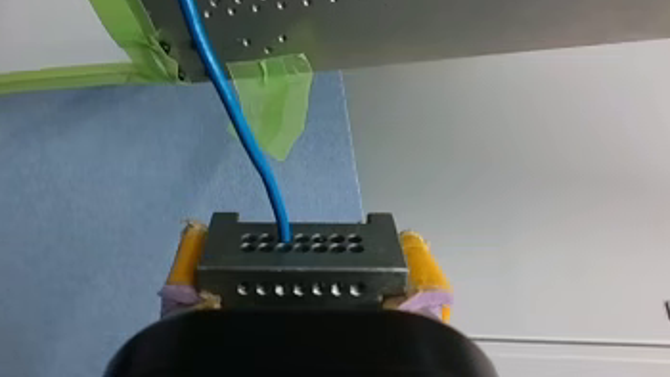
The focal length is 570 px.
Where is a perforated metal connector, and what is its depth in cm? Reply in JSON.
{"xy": [339, 266], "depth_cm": 11.0}
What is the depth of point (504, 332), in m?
0.755
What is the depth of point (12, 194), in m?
0.696
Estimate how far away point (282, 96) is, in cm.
49.1
